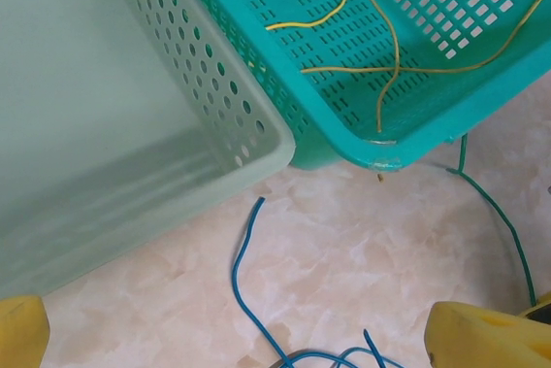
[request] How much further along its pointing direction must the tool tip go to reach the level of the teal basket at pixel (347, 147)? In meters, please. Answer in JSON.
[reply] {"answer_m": 0.102}
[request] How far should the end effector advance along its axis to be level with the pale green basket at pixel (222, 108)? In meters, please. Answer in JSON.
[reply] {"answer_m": 0.173}
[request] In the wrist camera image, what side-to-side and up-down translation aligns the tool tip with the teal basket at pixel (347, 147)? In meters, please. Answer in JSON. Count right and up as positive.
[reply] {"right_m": 0.053, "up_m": 0.006}
